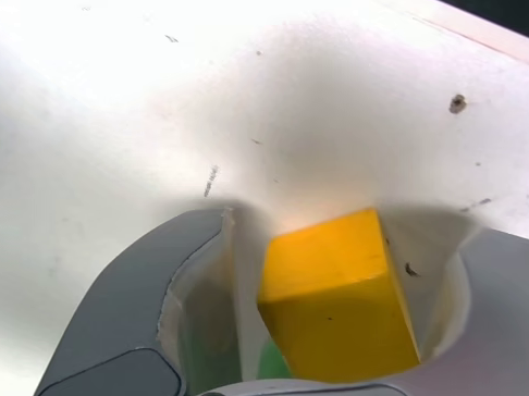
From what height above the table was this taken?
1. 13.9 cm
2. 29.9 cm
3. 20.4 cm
1
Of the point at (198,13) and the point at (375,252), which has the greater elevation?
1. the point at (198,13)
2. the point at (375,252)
2
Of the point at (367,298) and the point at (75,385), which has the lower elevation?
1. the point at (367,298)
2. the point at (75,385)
1
